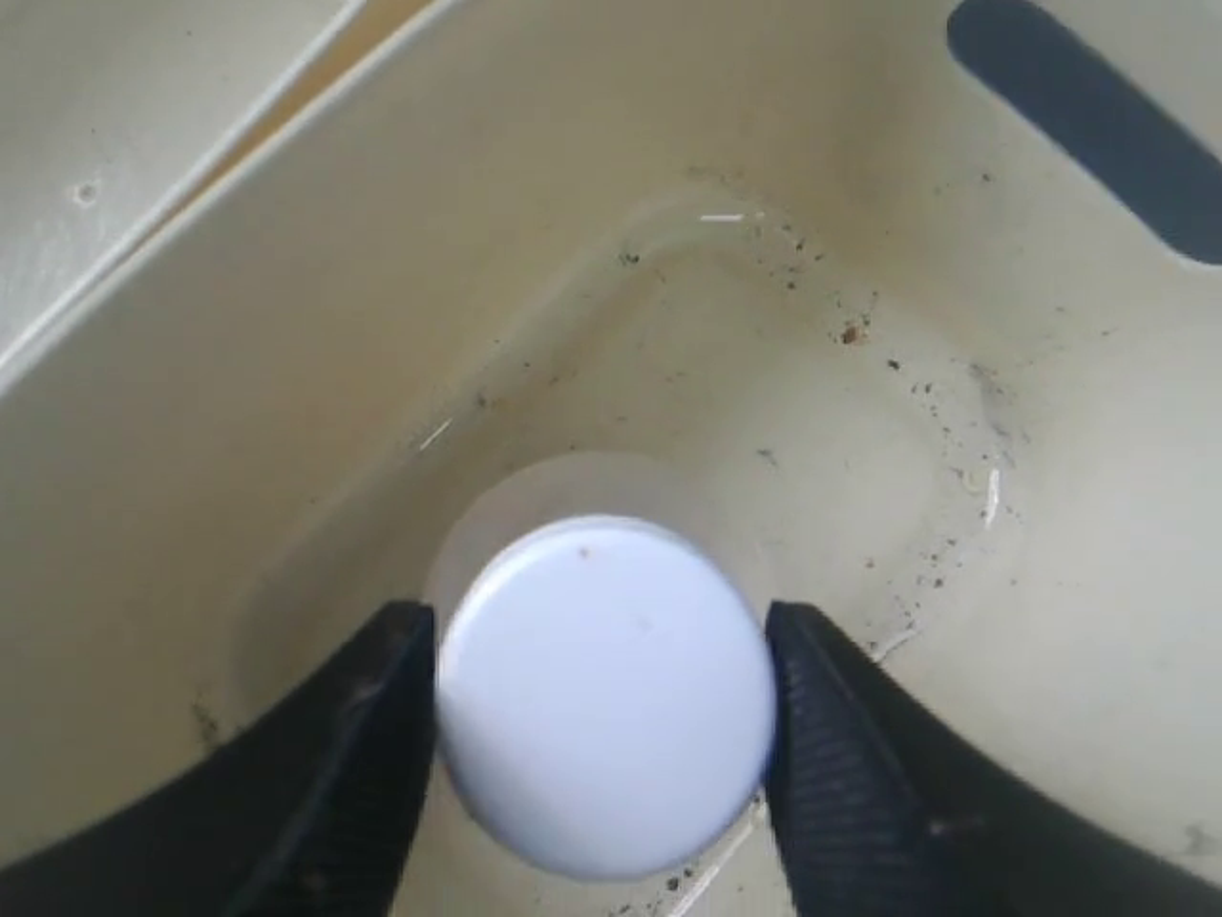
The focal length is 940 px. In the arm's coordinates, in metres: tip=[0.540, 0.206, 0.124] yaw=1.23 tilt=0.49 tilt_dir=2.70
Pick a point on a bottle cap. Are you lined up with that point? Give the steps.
Bottle cap: at (608, 690)
Spot straight below the gripper: (604, 670)
Offset right in the image ≈ 0.000 m
Offset up in the image ≈ 0.001 m
Image right, in the arm's axes = (cos(yaw), sin(yaw)) = (cos(1.23), sin(1.23)) = (0.334, 0.942)
Image up, in the arm's axes = (-sin(yaw), cos(yaw)) = (-0.942, 0.334)
Move = offset right × image right + offset up × image up = 0.000 × (0.334, 0.942) + 0.001 × (-0.942, 0.334) = (-0.001, 0.000) m
Target = tip + move = (0.540, 0.206) + (-0.001, 0.000) = (0.539, 0.206) m
Distance to move = √((-0.001)² + 0.000²) = 0.001 m
Lined up (within 0.02 m)? 0.001 < 0.02, so yes
